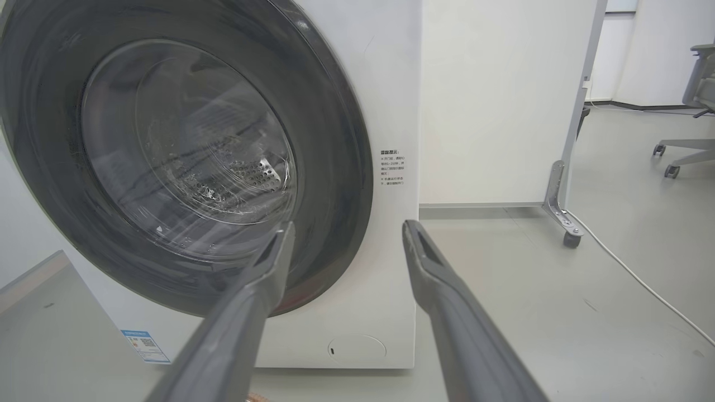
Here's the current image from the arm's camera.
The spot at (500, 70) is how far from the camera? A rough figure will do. 81 centimeters
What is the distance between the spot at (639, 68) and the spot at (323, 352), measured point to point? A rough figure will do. 341 centimeters
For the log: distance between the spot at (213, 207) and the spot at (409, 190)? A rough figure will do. 32 centimeters
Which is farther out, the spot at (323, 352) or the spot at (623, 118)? The spot at (623, 118)
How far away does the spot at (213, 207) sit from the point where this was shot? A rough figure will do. 45 centimeters
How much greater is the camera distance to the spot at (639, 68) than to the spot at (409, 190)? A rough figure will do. 183 centimeters
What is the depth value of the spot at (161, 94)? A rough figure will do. 37 centimeters
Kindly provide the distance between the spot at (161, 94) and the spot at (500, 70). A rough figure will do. 88 centimeters
